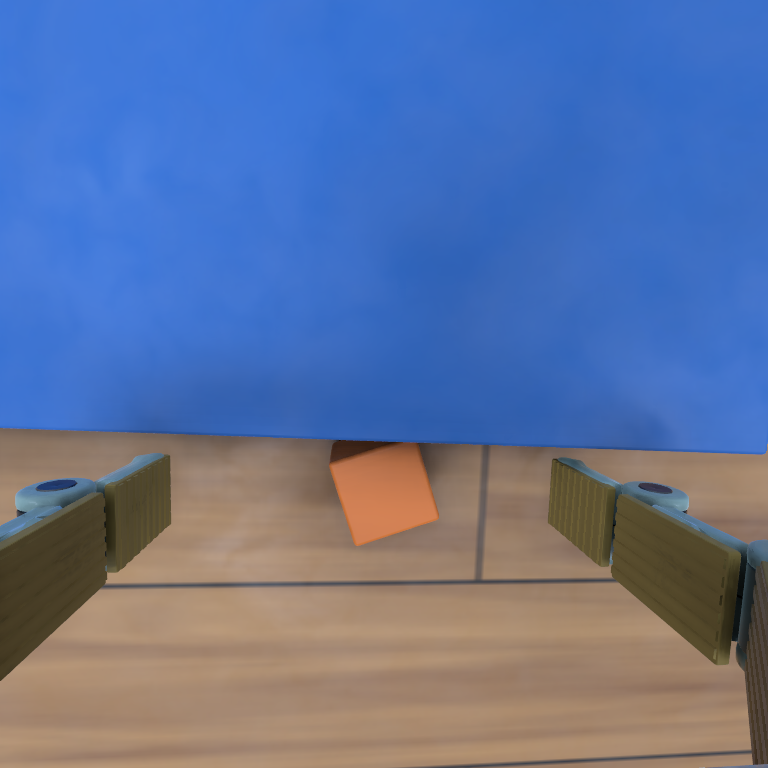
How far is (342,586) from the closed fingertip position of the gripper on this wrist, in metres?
0.085

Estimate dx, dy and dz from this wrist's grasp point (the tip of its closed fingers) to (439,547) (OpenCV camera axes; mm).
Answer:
(41, 47, 50)

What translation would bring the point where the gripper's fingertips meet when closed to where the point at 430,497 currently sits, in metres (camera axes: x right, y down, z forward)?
(0.030, 0.004, 0.002)

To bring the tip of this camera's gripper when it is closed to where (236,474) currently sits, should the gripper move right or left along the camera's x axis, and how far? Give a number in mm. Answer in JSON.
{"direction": "left", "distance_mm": 74}

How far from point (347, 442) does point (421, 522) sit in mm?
57

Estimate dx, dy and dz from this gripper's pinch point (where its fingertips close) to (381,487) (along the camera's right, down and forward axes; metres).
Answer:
(0.007, -0.001, 0.000)

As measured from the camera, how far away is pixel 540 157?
0.538 feet

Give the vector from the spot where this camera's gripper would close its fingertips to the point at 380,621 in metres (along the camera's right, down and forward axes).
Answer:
(0.006, 0.091, 0.050)

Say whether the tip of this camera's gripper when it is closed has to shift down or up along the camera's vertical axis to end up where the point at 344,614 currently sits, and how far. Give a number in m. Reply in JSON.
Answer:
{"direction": "down", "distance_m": 0.086}

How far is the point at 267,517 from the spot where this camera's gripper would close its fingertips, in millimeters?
75

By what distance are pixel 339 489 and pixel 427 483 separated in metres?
0.041

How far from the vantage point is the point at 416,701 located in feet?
0.822

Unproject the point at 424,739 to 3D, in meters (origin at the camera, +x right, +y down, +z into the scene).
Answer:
(0.025, 0.218, 0.253)

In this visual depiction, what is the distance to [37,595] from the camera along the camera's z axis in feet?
0.356

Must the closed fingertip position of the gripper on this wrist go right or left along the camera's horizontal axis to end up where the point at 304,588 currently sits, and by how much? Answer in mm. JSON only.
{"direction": "left", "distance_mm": 38}

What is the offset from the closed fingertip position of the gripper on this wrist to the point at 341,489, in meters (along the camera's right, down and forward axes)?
(-0.012, 0.000, -0.002)

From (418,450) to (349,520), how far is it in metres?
0.046

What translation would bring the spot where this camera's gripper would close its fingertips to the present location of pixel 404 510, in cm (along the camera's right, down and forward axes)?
(1.8, 1.0, 0.1)

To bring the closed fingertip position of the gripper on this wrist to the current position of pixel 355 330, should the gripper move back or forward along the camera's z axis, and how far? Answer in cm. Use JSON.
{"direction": "back", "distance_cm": 2.1}

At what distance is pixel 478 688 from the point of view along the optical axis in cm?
25.3
